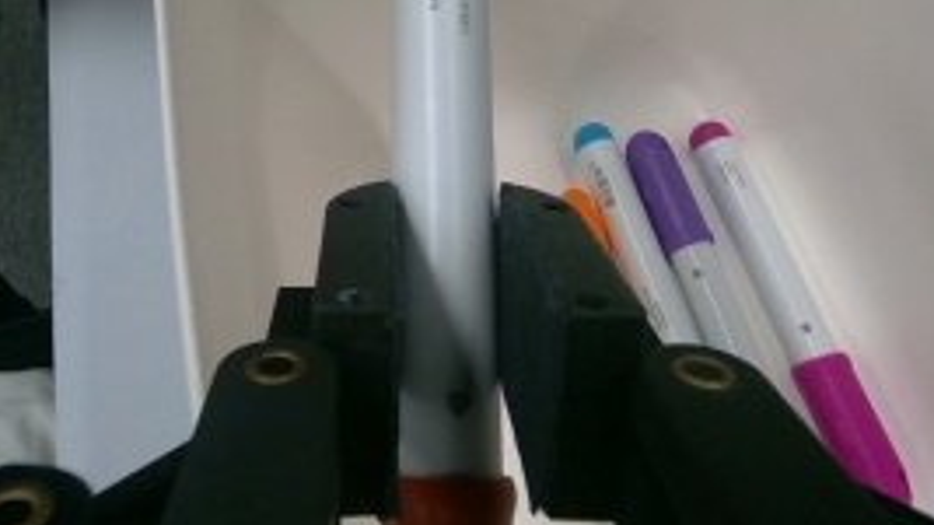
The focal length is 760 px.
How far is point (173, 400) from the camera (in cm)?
27.4
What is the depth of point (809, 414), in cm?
23.2
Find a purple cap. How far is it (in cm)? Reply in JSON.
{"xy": [676, 218], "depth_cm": 25.6}
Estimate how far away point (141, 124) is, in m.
0.33
